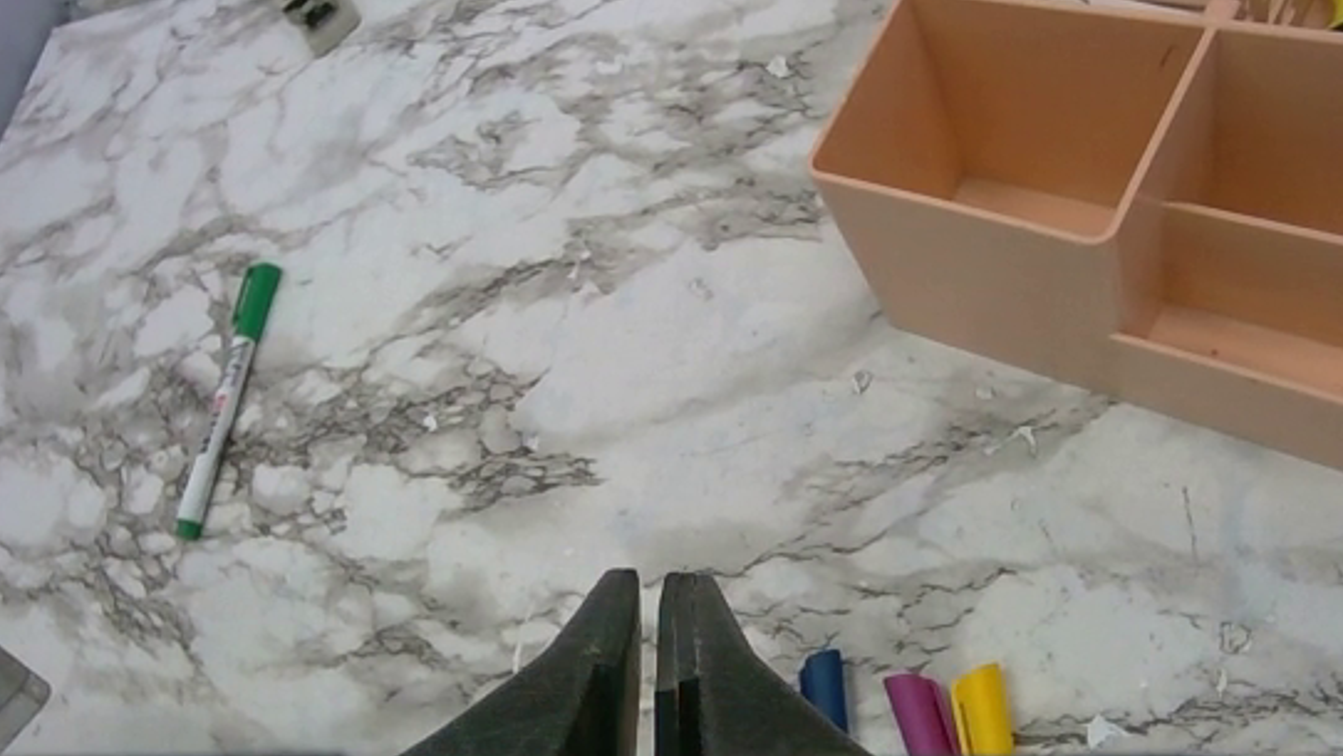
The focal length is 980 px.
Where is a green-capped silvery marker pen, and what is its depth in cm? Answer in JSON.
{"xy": [251, 311], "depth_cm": 47.3}
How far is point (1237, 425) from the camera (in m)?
0.27
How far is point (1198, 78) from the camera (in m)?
0.23
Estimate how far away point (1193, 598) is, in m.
0.27
